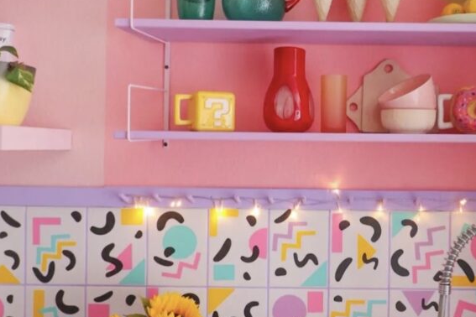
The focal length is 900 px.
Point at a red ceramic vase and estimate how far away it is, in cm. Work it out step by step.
Position in the image: (288, 93)
Opposite edges: (288, 131), (289, 48)
Size in pixels = √((289 − 288)² + (131 − 48)²) = 83 px
Physical size ≈ 18.4 cm
Depth = focal length × physical size / size in pixels = 900 × 18.4 / 83 = 199.5 cm
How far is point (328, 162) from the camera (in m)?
2.179
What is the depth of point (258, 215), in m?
2.171
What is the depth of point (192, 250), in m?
2.179
